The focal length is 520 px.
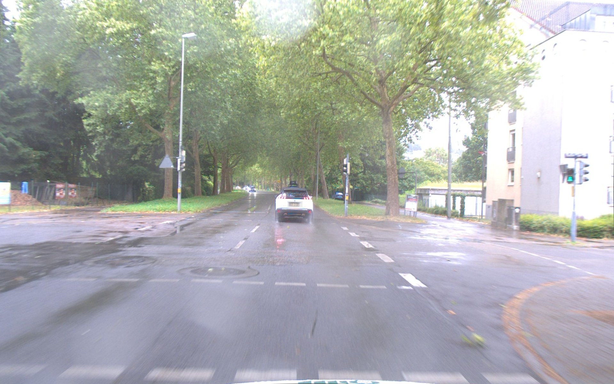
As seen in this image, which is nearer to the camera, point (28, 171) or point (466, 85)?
point (466, 85)

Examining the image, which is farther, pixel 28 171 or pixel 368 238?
pixel 28 171

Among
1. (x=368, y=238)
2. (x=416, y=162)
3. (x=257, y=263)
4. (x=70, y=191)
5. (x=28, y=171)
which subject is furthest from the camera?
(x=416, y=162)

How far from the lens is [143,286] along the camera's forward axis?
7.94 metres

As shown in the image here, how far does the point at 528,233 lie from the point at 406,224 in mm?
5487

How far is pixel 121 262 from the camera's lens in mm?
10071

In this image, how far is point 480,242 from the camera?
17807 mm

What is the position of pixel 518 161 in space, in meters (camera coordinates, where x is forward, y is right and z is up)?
(37.09, 14.85, 1.89)

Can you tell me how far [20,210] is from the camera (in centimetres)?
2998

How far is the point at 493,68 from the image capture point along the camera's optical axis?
21.0m

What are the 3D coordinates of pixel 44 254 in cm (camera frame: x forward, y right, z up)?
(1102, -571, -133)

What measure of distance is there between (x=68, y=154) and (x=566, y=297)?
40.1m

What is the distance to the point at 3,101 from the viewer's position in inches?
1345

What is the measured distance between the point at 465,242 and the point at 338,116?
22.4 meters

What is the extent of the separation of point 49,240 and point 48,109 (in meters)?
29.6

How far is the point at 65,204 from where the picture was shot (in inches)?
1455

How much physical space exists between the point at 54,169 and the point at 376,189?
1651 inches

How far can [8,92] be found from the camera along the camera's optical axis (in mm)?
34817

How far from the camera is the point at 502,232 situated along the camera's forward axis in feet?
76.3

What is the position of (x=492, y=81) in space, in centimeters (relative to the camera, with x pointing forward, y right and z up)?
(2265, 790, 447)

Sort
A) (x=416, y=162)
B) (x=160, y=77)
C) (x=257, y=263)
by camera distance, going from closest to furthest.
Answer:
(x=257, y=263) < (x=160, y=77) < (x=416, y=162)

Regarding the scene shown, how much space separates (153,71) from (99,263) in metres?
23.5
